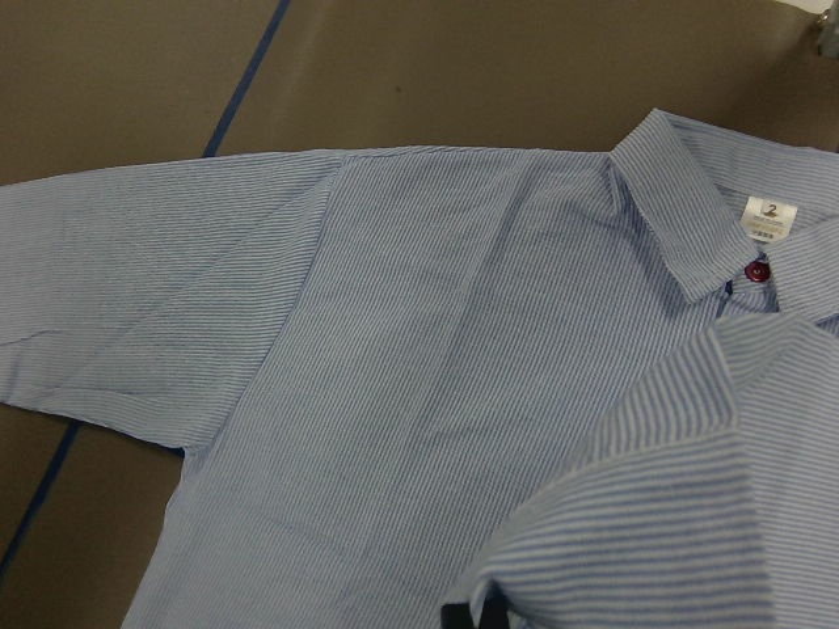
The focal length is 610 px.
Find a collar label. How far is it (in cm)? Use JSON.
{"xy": [767, 219], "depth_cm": 34.6}
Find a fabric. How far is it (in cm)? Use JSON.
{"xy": [376, 340], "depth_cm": 38.0}
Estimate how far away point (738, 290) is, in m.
0.338
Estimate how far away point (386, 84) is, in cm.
42.8
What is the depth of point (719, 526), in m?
0.147
